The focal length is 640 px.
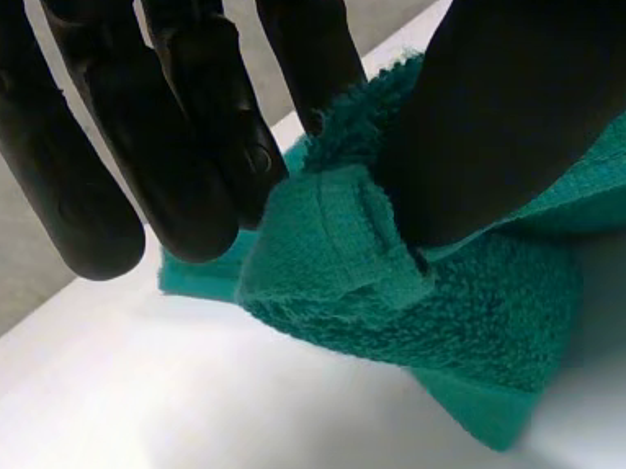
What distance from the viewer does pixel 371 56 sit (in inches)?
25.64

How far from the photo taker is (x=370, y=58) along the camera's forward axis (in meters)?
0.650

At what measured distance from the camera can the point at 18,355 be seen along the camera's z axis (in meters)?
0.480

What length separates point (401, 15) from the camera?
0.681 metres

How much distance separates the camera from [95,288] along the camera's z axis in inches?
20.23

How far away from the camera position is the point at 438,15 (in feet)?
2.129
